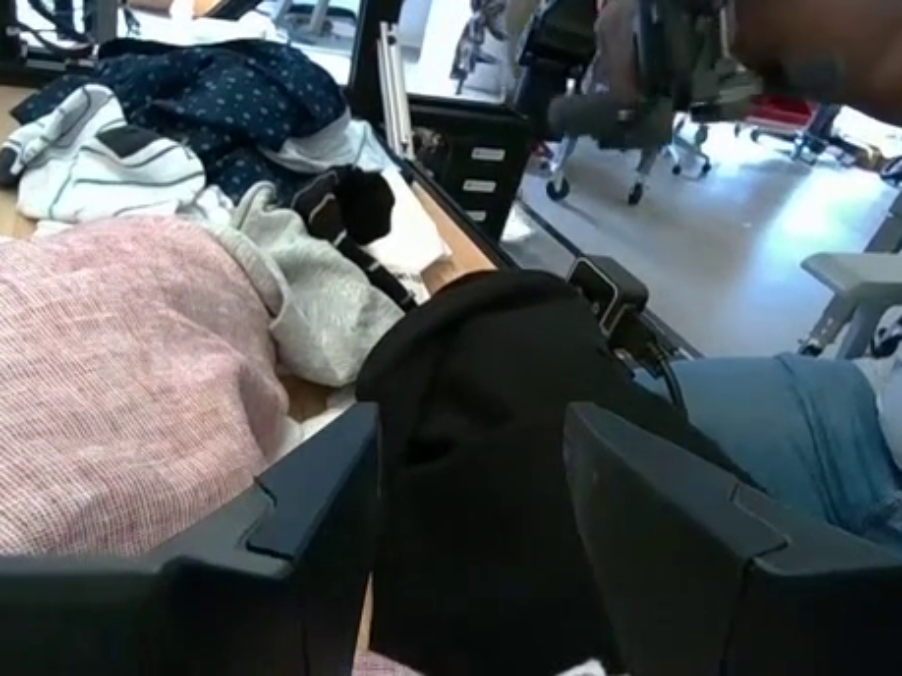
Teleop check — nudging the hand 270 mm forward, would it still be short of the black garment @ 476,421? No
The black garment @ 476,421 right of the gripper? Yes
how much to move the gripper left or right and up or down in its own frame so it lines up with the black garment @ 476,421 13 mm to the right; 55 mm down
